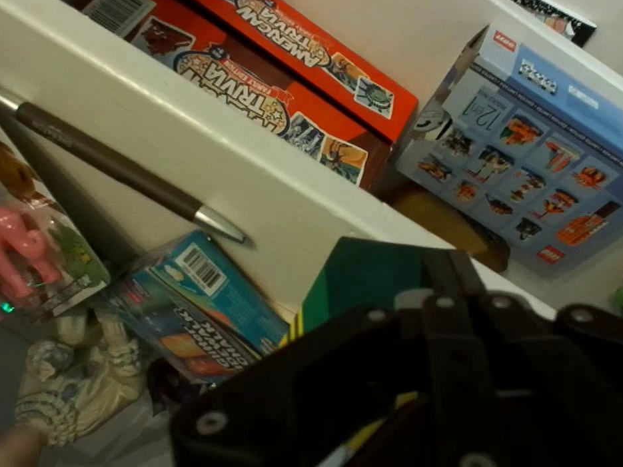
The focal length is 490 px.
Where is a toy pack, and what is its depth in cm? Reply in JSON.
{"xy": [535, 156], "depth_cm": 39.6}
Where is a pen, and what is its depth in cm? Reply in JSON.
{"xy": [76, 142], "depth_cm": 21.5}
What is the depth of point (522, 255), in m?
0.482
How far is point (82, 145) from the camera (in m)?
0.216
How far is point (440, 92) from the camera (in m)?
0.391
